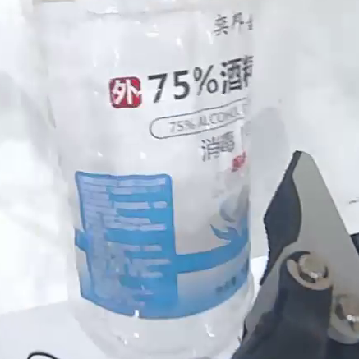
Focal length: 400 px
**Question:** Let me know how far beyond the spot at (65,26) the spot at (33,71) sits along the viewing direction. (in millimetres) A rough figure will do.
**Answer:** Subtracting the depth of the spot at (65,26) from that of the spot at (33,71) gives 53 millimetres.

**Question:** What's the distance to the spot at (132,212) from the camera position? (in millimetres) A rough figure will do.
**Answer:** The spot at (132,212) has a depth from the camera of 103 millimetres.

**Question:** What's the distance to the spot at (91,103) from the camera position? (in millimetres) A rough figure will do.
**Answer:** The depth of the spot at (91,103) is 94 millimetres.

